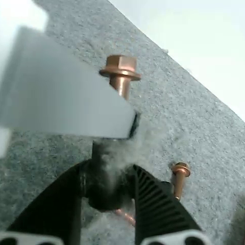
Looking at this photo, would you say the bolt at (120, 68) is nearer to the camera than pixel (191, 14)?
Yep.
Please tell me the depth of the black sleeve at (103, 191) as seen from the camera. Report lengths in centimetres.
About 11.2 centimetres from the camera.
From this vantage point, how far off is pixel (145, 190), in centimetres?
It's about 10.4 centimetres away.
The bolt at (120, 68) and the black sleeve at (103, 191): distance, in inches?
approx 2.4 inches
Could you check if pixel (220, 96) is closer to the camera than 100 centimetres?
Yep.
